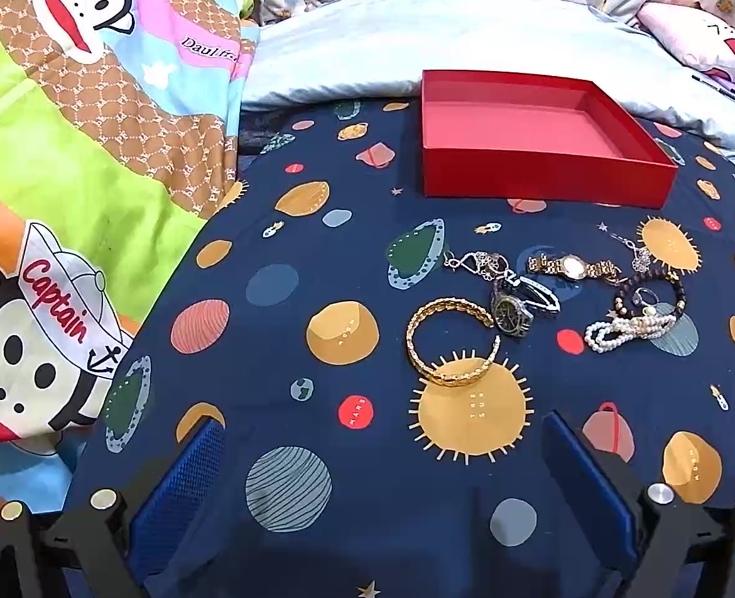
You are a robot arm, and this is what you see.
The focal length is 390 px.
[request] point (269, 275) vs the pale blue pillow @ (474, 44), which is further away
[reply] pale blue pillow @ (474, 44)
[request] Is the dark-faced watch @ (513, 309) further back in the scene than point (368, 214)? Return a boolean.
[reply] false
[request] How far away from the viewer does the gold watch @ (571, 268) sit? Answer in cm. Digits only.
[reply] 25.1
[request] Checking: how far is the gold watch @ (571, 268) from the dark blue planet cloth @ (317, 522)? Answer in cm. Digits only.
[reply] 23.4
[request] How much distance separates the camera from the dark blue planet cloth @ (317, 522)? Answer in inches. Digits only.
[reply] 6.7
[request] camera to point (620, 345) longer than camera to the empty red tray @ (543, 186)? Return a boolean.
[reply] false
